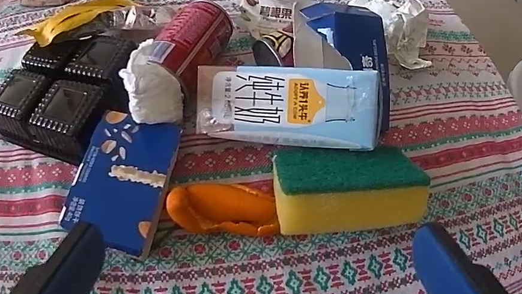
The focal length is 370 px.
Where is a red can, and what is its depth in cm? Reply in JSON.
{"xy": [194, 38], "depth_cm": 27.2}
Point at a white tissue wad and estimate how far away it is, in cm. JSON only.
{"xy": [154, 92], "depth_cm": 23.3}
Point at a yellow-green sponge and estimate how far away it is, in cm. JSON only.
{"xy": [328, 190], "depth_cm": 18.8}
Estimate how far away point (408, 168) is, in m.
0.20
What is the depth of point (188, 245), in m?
0.22
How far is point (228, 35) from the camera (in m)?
0.30
